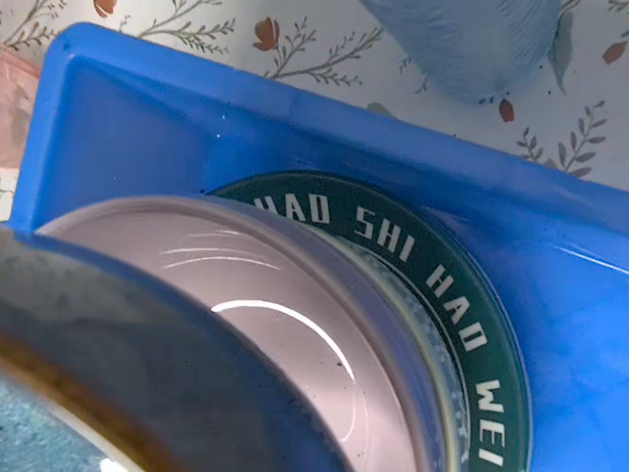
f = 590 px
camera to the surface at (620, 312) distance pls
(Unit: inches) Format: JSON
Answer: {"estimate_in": 9.3}
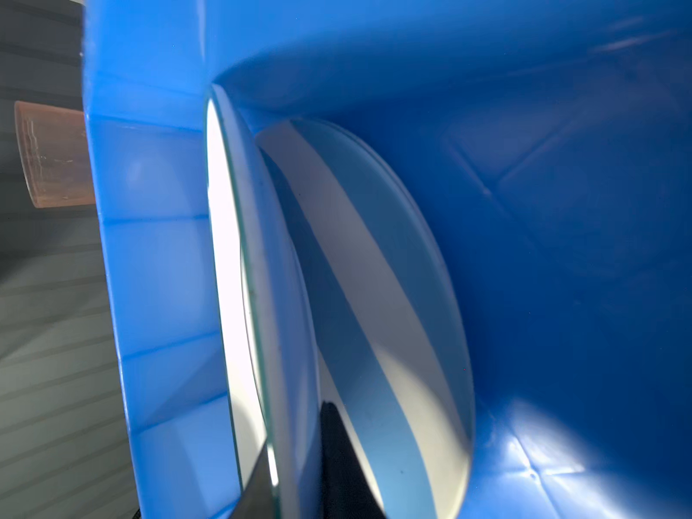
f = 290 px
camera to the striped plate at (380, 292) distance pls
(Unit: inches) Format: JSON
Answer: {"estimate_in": 4.3}
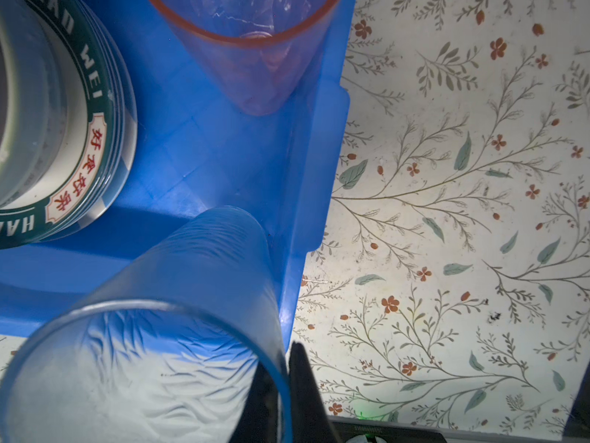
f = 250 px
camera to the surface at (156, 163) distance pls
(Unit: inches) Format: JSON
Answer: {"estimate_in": 8.6}
